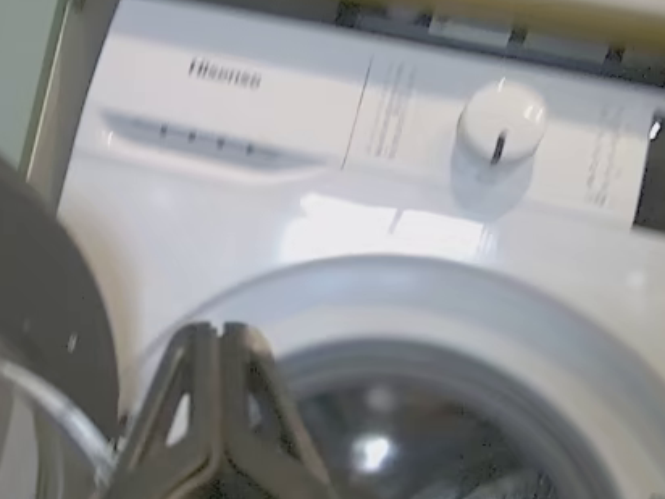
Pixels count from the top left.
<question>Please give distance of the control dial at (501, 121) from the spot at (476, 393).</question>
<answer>18.0 centimetres</answer>
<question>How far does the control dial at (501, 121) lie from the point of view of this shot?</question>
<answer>52.3 centimetres</answer>
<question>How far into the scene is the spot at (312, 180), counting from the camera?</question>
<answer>53.8 centimetres</answer>
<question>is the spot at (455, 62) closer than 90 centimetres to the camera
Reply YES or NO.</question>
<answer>YES</answer>
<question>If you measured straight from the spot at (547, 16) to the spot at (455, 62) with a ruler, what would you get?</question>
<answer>6.2 centimetres</answer>
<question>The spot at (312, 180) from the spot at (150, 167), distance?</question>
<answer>11.5 centimetres</answer>
